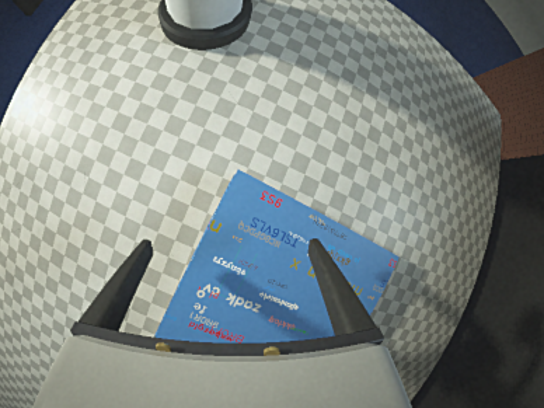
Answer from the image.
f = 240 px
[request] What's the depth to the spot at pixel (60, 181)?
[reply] 6.2 inches.
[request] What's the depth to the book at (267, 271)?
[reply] 6.5 inches.
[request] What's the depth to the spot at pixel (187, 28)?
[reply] 6.3 inches.
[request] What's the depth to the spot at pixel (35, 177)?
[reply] 5.9 inches.
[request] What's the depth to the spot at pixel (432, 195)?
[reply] 9.7 inches.
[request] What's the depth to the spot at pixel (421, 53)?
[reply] 9.6 inches.
